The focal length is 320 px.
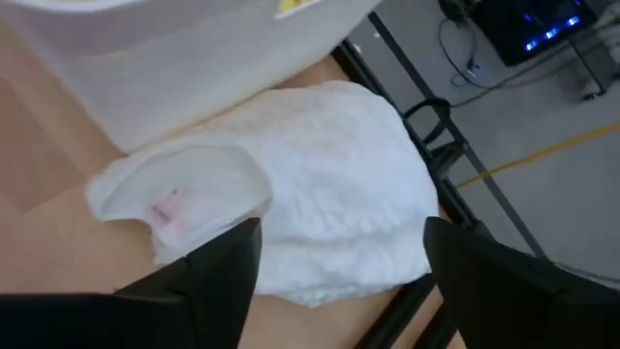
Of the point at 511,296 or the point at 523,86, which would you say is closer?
the point at 511,296

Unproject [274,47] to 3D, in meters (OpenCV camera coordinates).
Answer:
(-0.026, -0.089, 0.217)

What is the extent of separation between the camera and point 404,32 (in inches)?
66.81

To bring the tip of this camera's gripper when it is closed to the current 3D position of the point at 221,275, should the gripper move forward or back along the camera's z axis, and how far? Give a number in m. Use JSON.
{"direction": "back", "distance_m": 0.038}

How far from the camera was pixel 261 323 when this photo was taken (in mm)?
294

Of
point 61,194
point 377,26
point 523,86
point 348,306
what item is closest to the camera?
point 61,194

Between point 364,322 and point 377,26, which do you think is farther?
point 377,26

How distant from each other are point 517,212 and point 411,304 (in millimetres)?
1796

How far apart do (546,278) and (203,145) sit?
0.721 feet

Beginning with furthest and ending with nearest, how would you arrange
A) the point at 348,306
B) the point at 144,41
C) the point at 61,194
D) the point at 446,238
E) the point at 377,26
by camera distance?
the point at 377,26 → the point at 348,306 → the point at 61,194 → the point at 144,41 → the point at 446,238

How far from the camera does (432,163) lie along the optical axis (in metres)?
0.381

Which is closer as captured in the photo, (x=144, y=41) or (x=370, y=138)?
(x=144, y=41)

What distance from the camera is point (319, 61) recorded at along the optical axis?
401 mm

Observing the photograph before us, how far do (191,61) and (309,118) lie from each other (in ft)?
0.399

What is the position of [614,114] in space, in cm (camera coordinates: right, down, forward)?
(227.6, -46.3, 231.9)

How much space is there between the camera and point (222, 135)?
233mm

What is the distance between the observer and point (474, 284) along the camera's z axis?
0.077 metres

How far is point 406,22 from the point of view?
5.652 feet

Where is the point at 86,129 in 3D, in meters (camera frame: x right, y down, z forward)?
(-0.198, -0.041, 0.271)

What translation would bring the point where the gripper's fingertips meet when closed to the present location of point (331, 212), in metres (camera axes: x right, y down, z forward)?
(0.005, 0.009, 0.133)

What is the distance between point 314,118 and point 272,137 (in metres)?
0.047

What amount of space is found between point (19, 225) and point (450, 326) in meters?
0.433

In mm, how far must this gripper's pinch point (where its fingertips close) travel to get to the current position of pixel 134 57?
107

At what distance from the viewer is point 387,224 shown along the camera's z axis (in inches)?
10.47

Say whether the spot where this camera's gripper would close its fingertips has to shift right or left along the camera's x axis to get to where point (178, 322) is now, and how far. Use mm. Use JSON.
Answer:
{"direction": "left", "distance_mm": 34}

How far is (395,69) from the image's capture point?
162.0cm

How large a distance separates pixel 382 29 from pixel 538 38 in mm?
947
